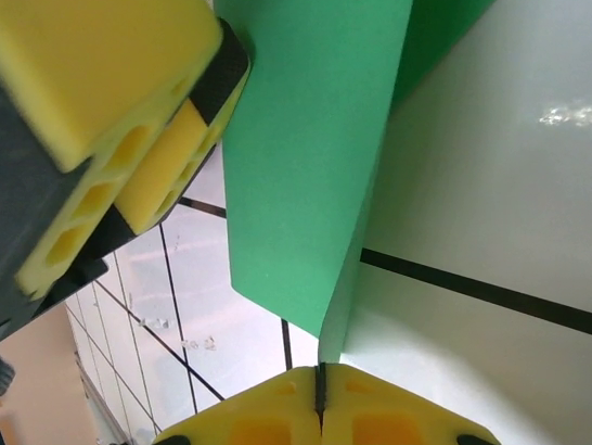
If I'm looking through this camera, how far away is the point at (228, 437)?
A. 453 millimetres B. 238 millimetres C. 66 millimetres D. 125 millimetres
C
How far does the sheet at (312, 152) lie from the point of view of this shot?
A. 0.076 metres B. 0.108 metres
B
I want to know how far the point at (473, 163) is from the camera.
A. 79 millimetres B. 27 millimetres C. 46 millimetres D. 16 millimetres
A
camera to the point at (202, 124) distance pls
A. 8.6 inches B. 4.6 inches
B
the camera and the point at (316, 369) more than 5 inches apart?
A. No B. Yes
A
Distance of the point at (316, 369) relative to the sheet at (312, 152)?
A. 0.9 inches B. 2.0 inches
B
